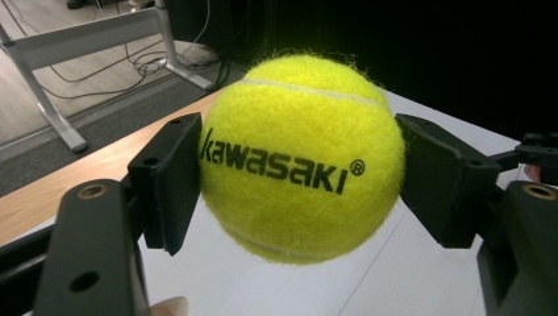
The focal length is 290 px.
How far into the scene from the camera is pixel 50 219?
0.322m

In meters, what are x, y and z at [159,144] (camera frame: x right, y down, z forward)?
(-0.036, -0.004, 0.086)

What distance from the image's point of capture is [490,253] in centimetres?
7.4

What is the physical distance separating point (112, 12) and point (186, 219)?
3588 mm

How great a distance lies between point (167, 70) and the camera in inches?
77.83

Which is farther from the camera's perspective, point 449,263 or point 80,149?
point 80,149

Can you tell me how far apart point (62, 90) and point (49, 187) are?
5.858ft

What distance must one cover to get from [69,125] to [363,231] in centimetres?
174.0

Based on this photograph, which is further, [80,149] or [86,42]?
[86,42]

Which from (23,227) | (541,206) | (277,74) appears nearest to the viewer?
(541,206)

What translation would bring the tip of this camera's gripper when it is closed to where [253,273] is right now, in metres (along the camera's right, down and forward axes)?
(-0.030, 0.118, 0.174)

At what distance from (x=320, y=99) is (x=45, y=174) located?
157.4 cm

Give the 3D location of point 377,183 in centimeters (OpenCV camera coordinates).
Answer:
(3.0, 0.8, 8.7)

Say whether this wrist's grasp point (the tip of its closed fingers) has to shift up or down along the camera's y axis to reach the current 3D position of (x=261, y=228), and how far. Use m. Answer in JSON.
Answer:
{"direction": "down", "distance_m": 0.028}

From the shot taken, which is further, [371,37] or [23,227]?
[371,37]

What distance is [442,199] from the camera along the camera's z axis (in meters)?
0.084

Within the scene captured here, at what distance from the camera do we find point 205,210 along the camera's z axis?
334 millimetres

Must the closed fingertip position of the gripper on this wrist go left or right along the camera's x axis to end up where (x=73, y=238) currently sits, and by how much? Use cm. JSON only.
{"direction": "left", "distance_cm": 4.7}

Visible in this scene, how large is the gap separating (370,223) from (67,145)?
5.387 feet

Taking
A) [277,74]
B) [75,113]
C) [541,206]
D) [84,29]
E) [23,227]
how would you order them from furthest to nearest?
[75,113], [84,29], [23,227], [277,74], [541,206]

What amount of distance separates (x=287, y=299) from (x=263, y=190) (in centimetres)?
21.6

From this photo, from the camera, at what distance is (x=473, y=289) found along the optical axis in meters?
0.280

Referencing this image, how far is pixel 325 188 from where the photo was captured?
0.084 meters

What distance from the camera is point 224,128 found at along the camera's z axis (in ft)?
0.299

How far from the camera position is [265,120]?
0.279 ft

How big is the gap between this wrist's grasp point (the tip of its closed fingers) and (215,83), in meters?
1.825

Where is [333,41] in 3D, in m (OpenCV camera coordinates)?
(0.275, -0.585, 1.429)
